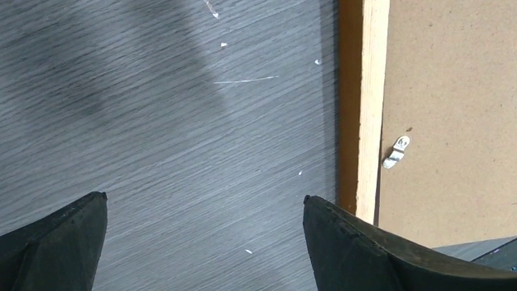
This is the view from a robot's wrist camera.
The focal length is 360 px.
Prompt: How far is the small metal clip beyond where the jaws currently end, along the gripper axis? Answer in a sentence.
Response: The along-axis distance from the fingertips to the small metal clip works out to 7.4 centimetres.

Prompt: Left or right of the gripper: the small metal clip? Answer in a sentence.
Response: Relative to the gripper, the small metal clip is on the right.

